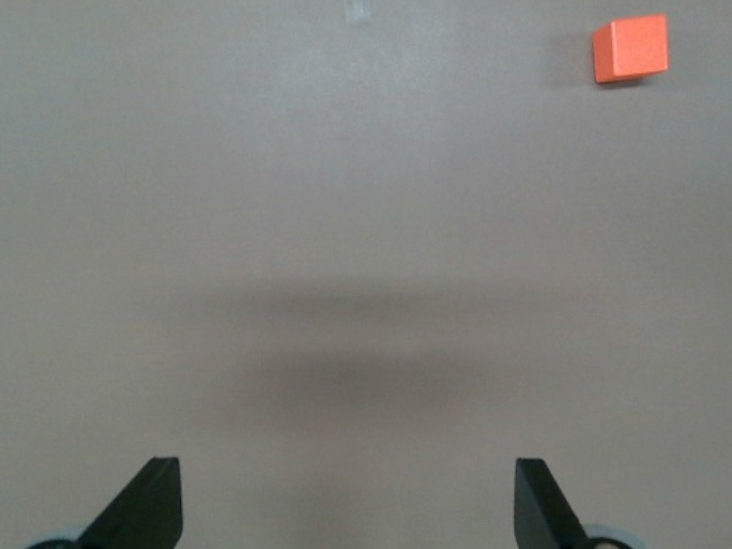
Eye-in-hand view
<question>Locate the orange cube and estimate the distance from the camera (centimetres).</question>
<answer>(630,50), 49.3 cm</answer>
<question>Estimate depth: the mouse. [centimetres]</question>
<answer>This photo doesn't show any mouse.</answer>
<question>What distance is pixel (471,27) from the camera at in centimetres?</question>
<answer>53.6 cm</answer>
